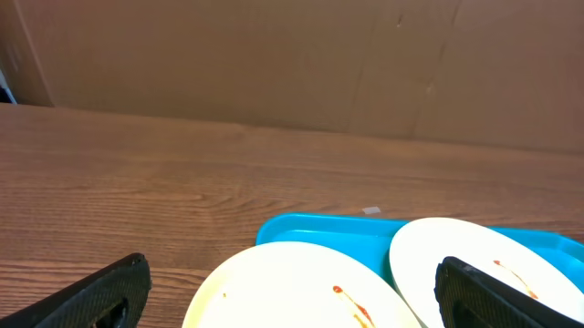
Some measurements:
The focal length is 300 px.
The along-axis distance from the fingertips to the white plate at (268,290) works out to 11.9 centimetres.
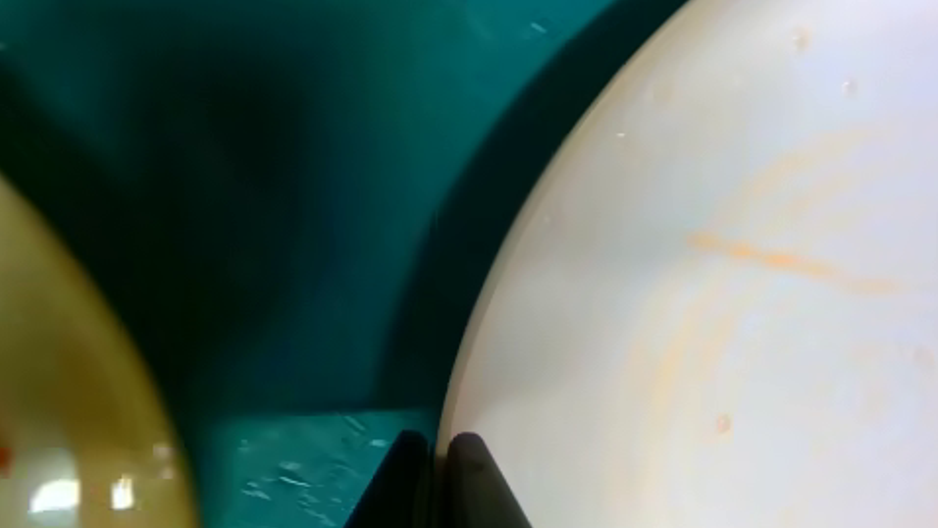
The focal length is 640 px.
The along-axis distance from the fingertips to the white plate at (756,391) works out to 2.9 centimetres.
